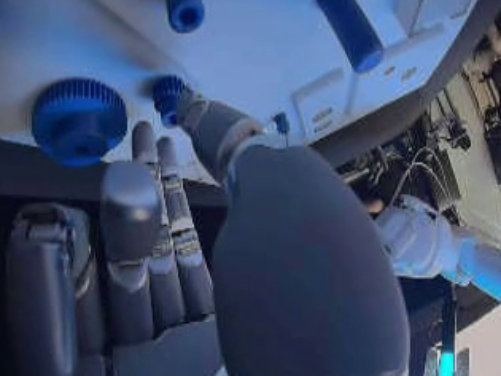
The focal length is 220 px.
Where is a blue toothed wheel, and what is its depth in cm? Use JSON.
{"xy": [78, 120], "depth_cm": 10.3}
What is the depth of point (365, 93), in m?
0.21
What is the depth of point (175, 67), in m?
0.12
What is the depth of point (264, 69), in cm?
14.5
